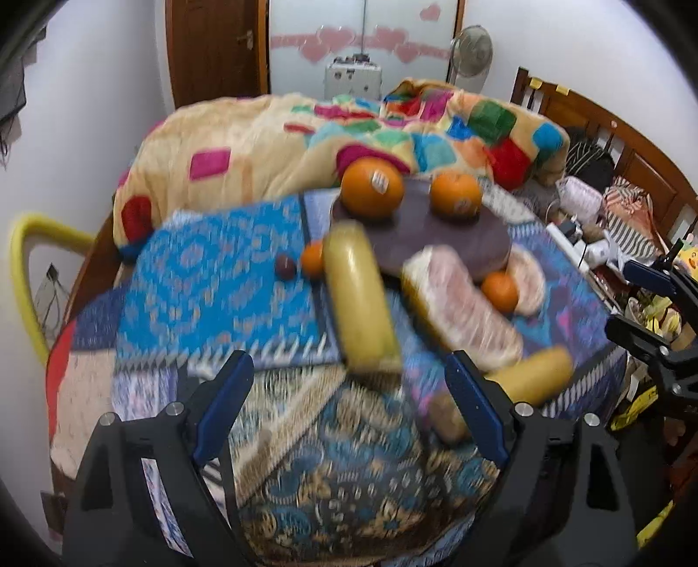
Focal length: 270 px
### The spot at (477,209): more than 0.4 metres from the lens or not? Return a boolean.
false

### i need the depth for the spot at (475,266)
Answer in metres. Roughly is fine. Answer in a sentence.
The spot at (475,266) has a depth from the camera of 0.23 metres.

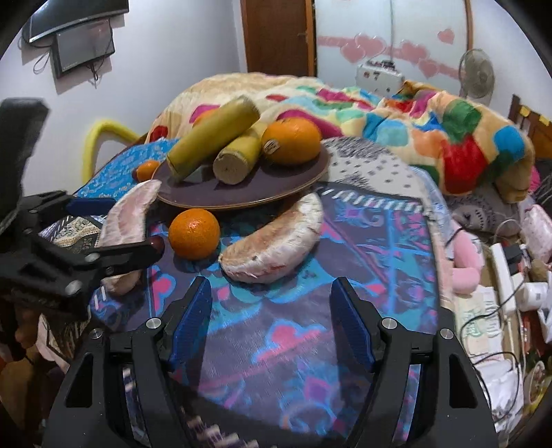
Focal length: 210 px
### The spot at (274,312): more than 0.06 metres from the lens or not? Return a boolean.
true

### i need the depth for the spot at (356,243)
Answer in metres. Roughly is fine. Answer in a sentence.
The spot at (356,243) has a depth from the camera of 0.15 metres.

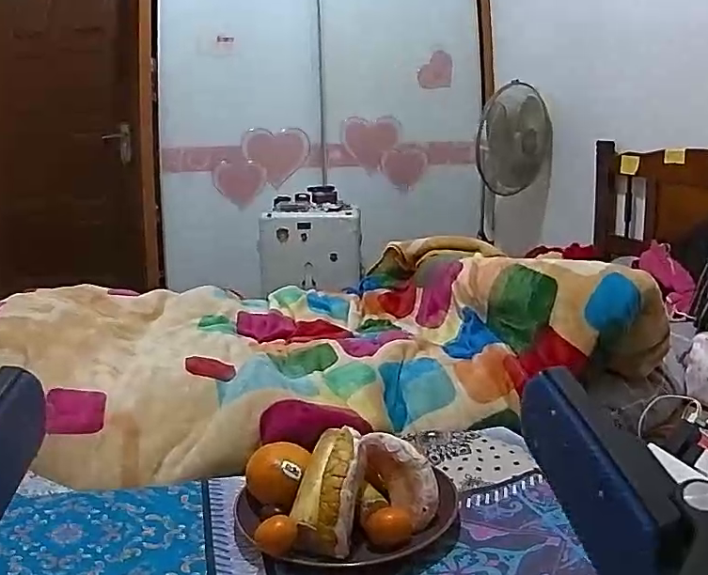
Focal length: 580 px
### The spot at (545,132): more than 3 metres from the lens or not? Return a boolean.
false

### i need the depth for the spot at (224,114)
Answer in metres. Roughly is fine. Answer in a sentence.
The spot at (224,114) has a depth from the camera of 2.21 metres.

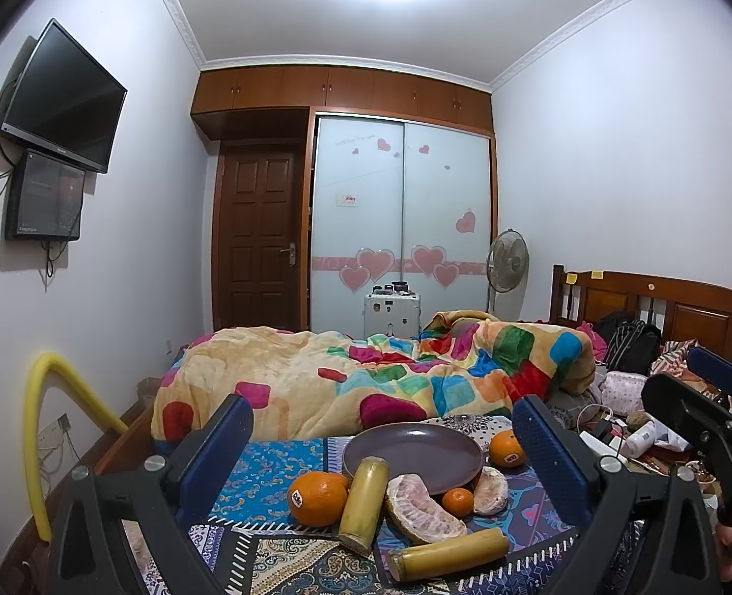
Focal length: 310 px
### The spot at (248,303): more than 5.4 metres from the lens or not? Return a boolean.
false

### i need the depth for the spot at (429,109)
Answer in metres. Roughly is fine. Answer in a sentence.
The spot at (429,109) has a depth from the camera of 2.20 metres.

